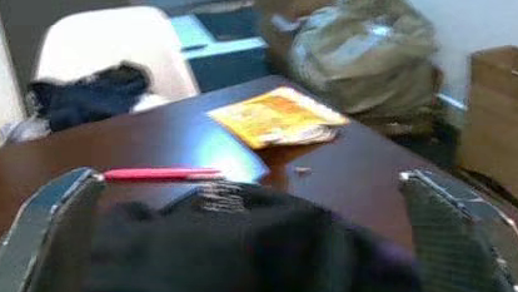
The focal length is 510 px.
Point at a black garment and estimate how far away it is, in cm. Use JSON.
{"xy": [109, 93], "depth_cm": 92.0}
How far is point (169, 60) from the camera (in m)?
1.040
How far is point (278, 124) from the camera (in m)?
0.607
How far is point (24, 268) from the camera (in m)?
0.073
